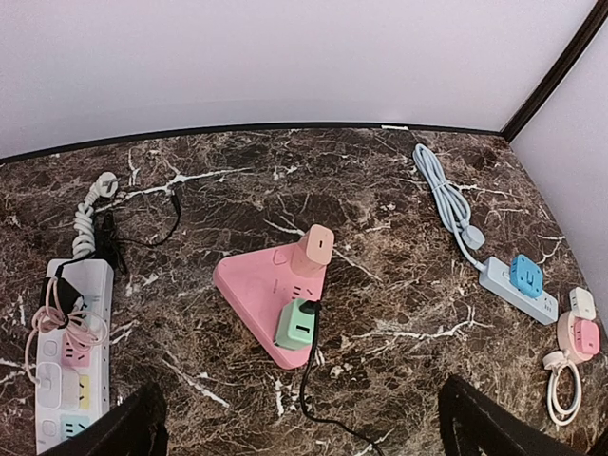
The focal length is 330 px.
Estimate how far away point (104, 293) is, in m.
0.300
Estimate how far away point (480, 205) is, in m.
0.529
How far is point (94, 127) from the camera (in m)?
0.422
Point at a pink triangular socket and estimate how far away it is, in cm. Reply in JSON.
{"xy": [249, 290], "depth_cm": 32.1}
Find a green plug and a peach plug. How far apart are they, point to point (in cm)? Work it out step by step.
Green plug: at (296, 324), depth ≈ 27.6 cm
Peach plug: at (313, 249), depth ≈ 32.4 cm
Offset across the image ≈ 6.5 cm
Depth offset = 32.4 - 27.6 = 4.8 cm
Distance = √(offset across the image² + depth offset²) = √(6.5² + 4.8²) = 8.1 cm
